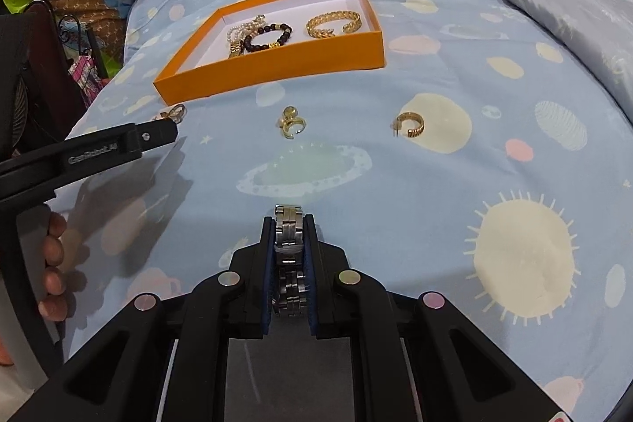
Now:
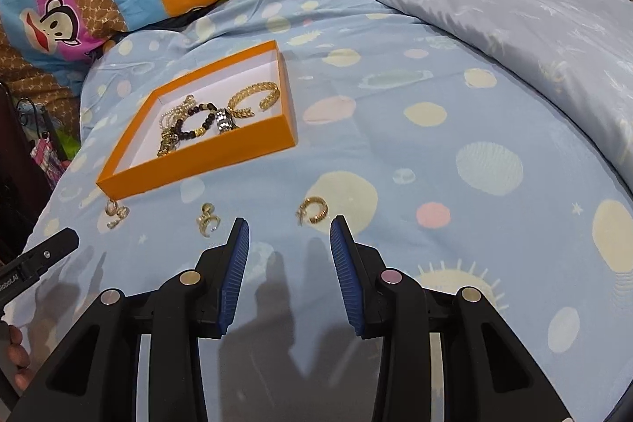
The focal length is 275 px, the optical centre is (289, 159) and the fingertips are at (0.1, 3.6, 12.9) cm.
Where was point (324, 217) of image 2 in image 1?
[420, 132]
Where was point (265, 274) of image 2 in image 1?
[361, 178]
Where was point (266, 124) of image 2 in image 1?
[358, 37]
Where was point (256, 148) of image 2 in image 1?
[342, 62]
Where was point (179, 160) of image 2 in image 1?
[256, 63]
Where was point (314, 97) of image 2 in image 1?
[398, 32]
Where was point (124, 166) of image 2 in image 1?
[188, 67]
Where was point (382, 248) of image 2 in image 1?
[478, 170]
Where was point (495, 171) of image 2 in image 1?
[566, 129]
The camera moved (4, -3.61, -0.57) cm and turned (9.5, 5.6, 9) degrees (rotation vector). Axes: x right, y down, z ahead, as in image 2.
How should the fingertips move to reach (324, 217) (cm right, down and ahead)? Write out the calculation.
Match in image 1: (420, 132)
Lens distortion: too large to triangulate
Depth ≈ 16.1 cm
Right of the camera = (x − centre x) × depth ÷ focal length = (324 − 289) × 16.1 ÷ 275 = 2.0 cm
Down from the camera = (y − centre y) × depth ÷ focal length = (217 − 159) × 16.1 ÷ 275 = 3.4 cm
From the fingertips = (right, down, depth) − fingertips = (2.0, 3.4, 16.1) − (0.1, 3.6, 12.9) = (1.9, -0.2, 3.2) cm
Between the fingers? no
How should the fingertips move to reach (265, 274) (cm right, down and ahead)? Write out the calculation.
Match in image 1: (361, 178)
Lens distortion: small
With the camera's turn undone = (361, 178) rotated by (-9.5, -5.6, -9) degrees = (340, 214)
Parallax in x = 340 − 265 = 75 px
Pixels from centre = 340 − 289 = 51 px
Depth = (focal length × move right − pixels from centre × move ahead) ÷ parallax = (275 × 4 − 51 × (-0.57)) ÷ 75 = (1100 − (-29.07)) ÷ 75 = 1129.07 ÷ 75 = 15.1 cm
Right of the camera ≈ -1.4 cm
Down from the camera ≈ 6.7 cm
From the fingertips = (right, down, depth) − fingertips = (-1.4, 6.7, 15.1) − (0.1, 3.6, 12.9) = (-1.5, 3.1, 2.2) cm
Between the fingers? no
